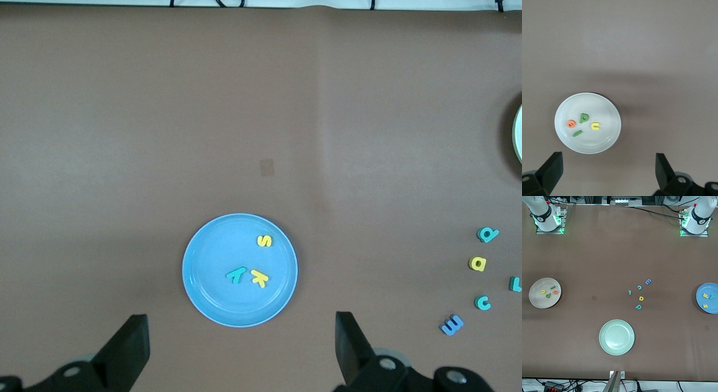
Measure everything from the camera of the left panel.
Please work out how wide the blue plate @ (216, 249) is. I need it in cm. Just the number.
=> 20.0
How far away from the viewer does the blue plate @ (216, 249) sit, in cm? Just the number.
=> 56.0
